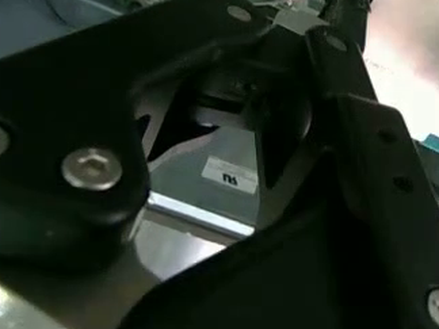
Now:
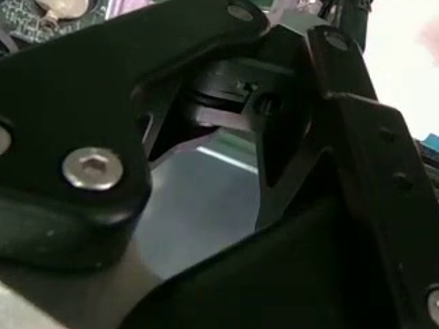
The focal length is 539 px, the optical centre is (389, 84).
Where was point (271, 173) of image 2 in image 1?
on the gripper
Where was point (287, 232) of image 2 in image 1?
on the gripper
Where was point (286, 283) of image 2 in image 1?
on the gripper
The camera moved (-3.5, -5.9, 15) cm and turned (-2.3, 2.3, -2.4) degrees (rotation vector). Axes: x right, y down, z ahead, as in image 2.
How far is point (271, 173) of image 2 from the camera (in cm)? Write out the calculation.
Same point in image 1: it moves with the camera, so can't triangulate
Depth by eye ≈ 10.8 cm
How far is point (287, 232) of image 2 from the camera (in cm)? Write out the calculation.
Same point in image 1: it moves with the camera, so can't triangulate
Depth by eye ≈ 7.3 cm
